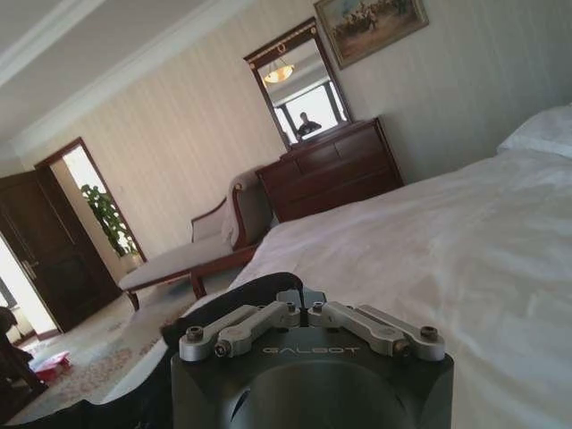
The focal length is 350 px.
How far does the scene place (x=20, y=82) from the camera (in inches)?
124.74

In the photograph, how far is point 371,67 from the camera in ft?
10.207

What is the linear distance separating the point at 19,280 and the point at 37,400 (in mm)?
2010

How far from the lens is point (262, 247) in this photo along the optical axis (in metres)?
1.506

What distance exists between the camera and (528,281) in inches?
21.70

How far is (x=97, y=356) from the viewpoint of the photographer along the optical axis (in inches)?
117.88

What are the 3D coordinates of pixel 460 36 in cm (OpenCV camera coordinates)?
(145.8, -147.5, 285.1)

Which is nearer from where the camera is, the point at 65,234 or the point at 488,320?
the point at 488,320

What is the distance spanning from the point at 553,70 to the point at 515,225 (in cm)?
287.1

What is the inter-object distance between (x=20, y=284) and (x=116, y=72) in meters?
2.731

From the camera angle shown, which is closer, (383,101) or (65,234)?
(383,101)

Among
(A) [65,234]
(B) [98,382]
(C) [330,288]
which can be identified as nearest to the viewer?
(C) [330,288]

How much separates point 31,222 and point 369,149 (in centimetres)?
402.2

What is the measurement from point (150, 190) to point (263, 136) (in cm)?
157.4

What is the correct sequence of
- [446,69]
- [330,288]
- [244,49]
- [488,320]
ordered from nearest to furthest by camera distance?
[488,320], [330,288], [446,69], [244,49]

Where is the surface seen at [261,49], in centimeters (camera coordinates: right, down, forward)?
(-19.8, -154.0, 322.8)

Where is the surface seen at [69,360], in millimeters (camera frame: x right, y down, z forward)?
(-1958, 1329, 3174)

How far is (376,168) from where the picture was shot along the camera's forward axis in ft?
9.500

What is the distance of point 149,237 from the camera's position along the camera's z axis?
171.99 inches

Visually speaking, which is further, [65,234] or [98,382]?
[65,234]

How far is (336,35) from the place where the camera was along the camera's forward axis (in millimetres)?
3101

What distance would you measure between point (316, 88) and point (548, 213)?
2821 millimetres

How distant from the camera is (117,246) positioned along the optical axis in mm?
5356
